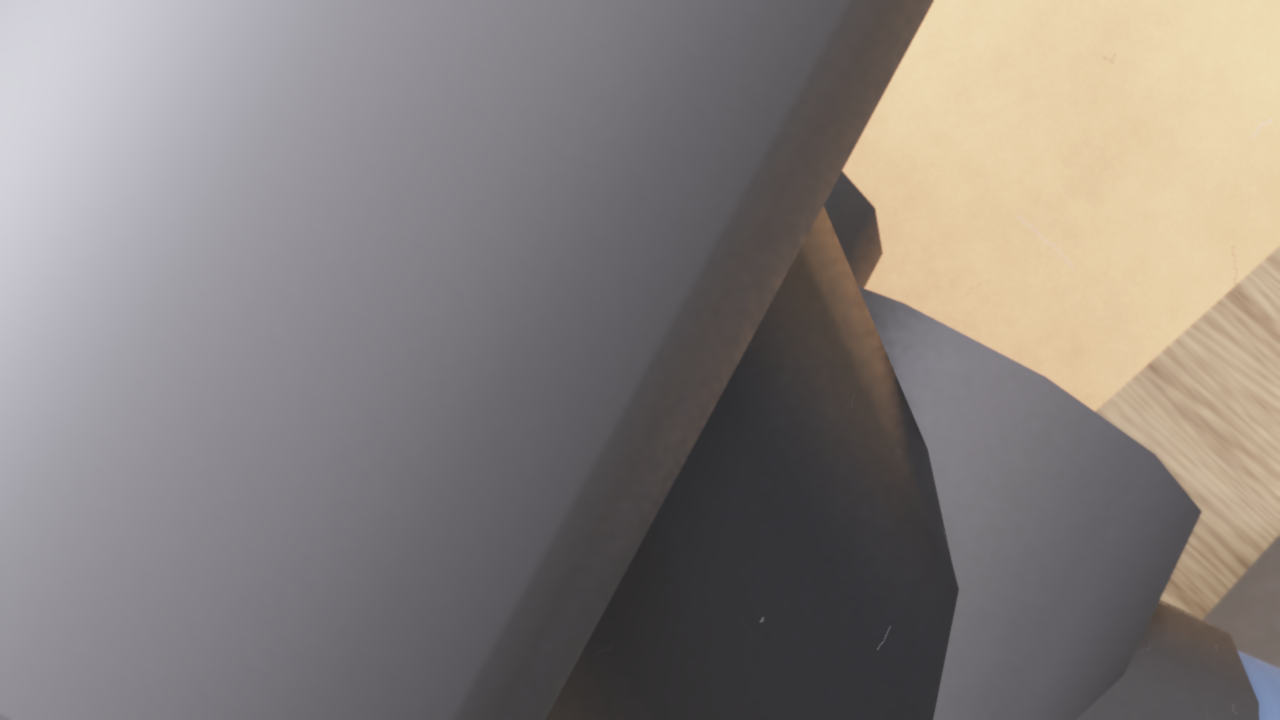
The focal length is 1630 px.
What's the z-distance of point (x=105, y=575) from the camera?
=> That's 10.3 cm.
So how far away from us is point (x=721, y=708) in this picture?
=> It's roughly 19.8 cm from the lens.
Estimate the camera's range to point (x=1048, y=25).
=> 45.1 cm from the camera.
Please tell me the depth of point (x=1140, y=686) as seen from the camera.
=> That's 26.2 cm.
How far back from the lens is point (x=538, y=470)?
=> Approximately 12.2 cm.
